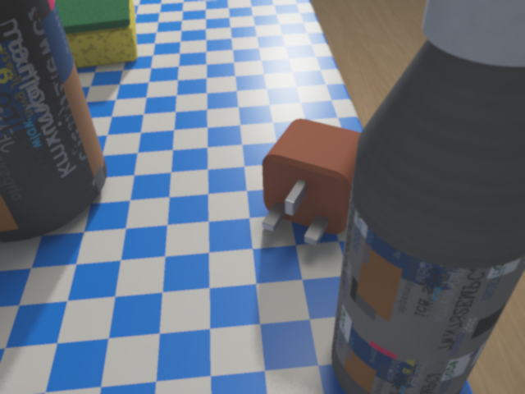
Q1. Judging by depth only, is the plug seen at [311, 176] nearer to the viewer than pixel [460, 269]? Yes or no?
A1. No.

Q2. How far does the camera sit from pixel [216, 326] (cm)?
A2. ~21.1 cm.

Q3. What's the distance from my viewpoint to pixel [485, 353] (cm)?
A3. ~115.2 cm.

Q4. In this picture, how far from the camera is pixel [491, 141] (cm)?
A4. ~10.2 cm.

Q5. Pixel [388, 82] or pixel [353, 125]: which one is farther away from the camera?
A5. Pixel [388, 82].

